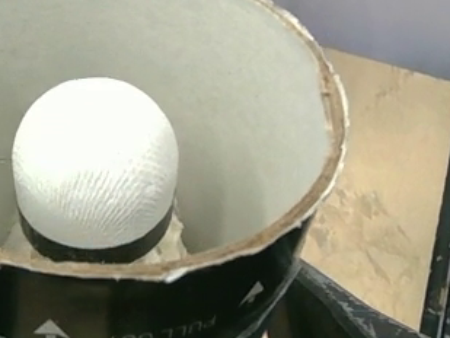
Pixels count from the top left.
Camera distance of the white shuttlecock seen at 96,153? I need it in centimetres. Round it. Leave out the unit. 10
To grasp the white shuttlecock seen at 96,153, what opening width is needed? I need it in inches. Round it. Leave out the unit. 1
